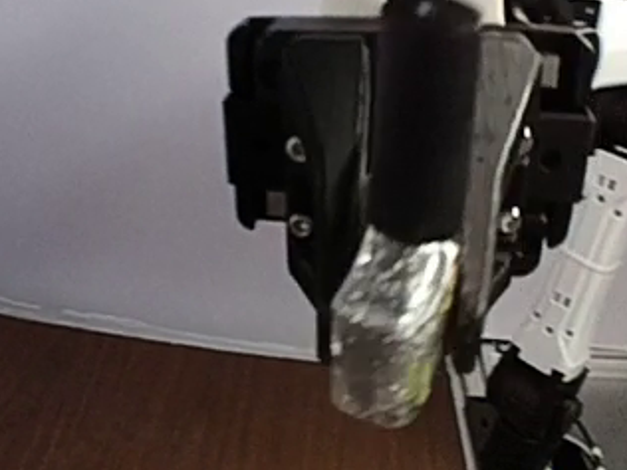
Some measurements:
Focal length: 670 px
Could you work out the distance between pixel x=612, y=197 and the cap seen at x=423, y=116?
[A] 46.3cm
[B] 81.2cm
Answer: [A] 46.3cm
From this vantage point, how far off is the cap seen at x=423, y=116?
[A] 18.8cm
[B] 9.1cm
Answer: [B] 9.1cm
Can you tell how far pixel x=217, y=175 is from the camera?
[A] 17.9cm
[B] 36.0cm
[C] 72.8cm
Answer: [C] 72.8cm
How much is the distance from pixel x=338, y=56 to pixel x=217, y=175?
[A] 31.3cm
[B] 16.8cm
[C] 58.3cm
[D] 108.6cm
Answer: [C] 58.3cm
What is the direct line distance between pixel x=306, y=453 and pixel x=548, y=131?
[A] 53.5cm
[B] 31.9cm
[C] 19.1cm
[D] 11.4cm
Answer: [A] 53.5cm
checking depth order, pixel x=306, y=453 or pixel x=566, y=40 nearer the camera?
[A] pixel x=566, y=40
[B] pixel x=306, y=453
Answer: [A] pixel x=566, y=40
